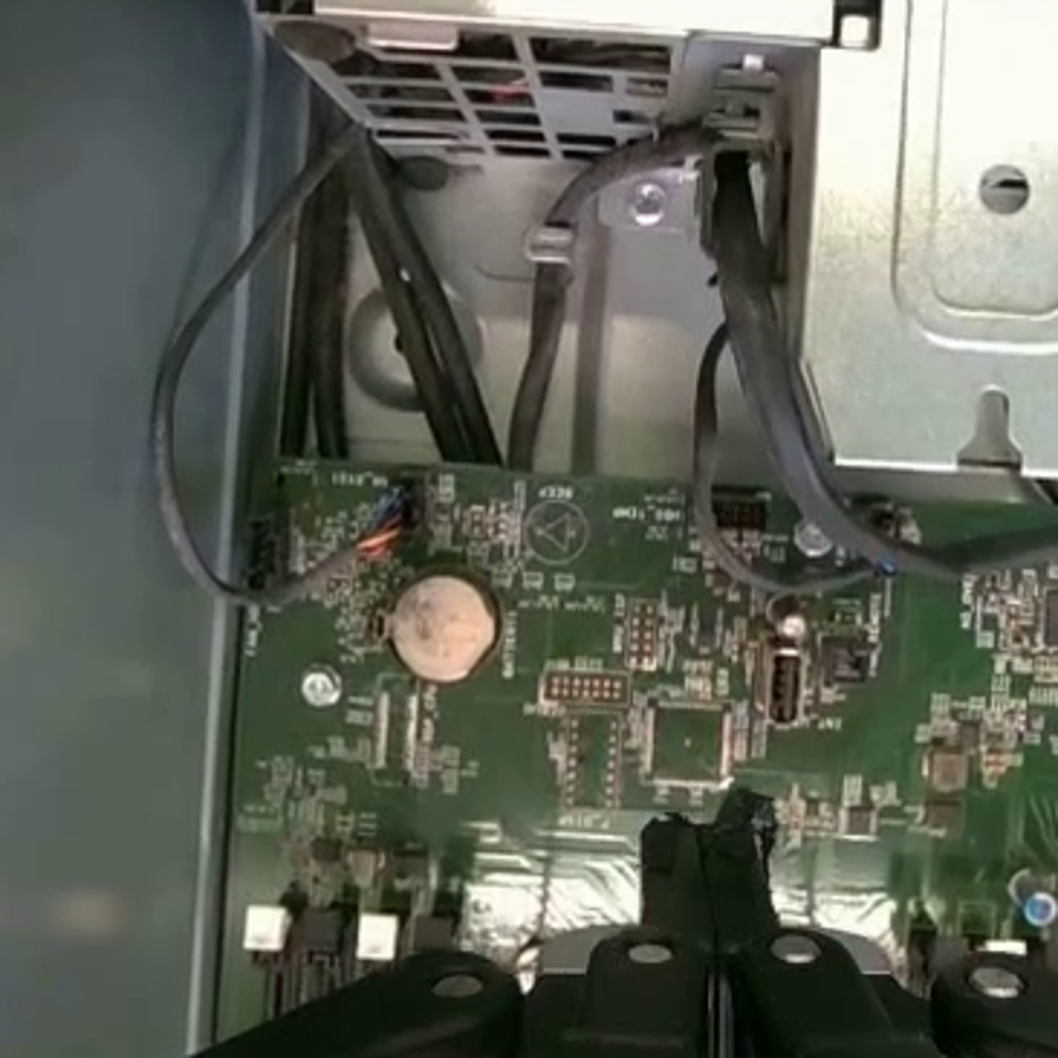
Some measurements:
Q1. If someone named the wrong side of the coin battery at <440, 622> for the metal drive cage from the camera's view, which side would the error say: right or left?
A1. left

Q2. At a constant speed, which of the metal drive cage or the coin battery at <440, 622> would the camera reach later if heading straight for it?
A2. the coin battery

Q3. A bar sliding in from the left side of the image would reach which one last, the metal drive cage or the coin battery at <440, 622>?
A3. the metal drive cage

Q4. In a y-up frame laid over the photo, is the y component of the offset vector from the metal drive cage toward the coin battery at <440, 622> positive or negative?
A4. negative

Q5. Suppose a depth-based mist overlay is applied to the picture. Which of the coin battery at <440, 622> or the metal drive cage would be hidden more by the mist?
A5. the coin battery

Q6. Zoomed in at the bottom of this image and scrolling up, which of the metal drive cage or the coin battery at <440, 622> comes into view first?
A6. the coin battery

